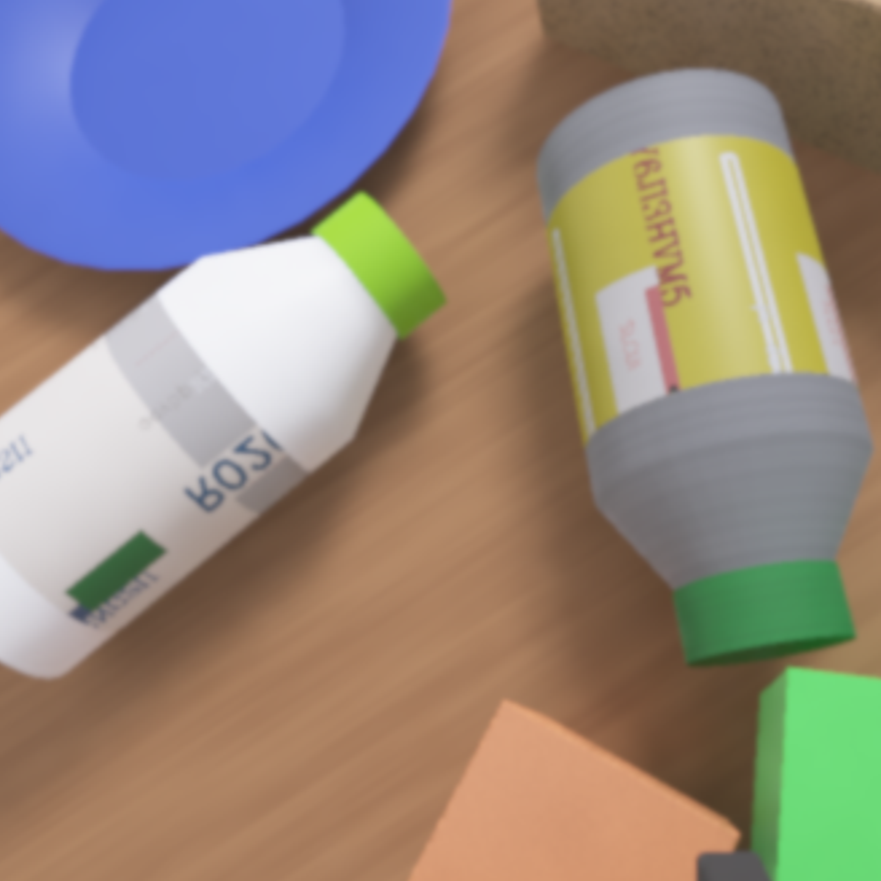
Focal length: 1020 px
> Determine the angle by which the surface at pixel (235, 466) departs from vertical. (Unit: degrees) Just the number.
29
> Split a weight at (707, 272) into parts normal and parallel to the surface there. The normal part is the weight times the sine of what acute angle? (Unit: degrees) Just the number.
87
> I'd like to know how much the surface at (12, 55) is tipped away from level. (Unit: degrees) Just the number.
18
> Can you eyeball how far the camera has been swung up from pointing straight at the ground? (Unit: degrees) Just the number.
22
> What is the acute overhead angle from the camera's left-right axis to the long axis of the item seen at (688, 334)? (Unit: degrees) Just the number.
83
